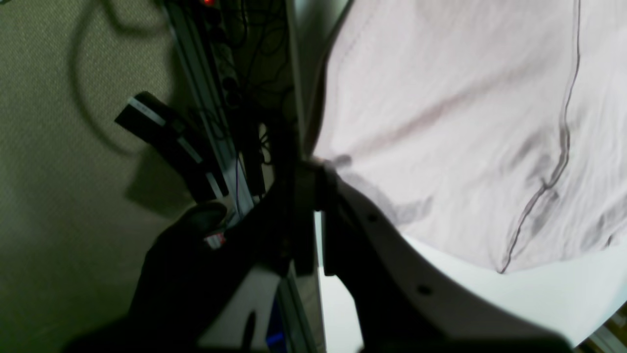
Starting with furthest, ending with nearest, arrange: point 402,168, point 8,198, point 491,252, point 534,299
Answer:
1. point 8,198
2. point 534,299
3. point 491,252
4. point 402,168

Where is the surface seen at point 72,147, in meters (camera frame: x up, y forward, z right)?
(0.077, 0.695, -0.632)

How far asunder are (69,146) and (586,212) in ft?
3.31

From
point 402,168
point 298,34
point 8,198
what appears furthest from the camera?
point 8,198

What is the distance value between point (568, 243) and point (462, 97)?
0.26 m

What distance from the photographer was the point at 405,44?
122 millimetres

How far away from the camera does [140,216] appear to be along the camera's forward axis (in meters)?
0.83

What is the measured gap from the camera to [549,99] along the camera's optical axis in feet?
0.55

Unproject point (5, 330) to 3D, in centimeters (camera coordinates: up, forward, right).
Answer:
(-50.4, 85.4, -101.7)

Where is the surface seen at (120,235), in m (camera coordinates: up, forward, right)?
(-0.183, 0.838, -0.609)

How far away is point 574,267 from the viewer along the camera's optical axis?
320mm

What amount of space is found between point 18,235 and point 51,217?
0.332ft

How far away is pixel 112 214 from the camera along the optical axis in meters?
0.80

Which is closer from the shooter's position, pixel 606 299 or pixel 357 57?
pixel 357 57

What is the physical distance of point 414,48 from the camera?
0.12 metres

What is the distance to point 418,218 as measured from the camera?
0.18 meters

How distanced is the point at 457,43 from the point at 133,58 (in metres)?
0.77

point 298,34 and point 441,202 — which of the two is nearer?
point 298,34

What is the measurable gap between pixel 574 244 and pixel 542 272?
0.04 meters

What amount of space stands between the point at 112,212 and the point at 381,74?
0.94 meters

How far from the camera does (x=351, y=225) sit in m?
0.08

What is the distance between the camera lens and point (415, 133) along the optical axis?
5.80 inches

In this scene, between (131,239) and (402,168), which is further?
(131,239)
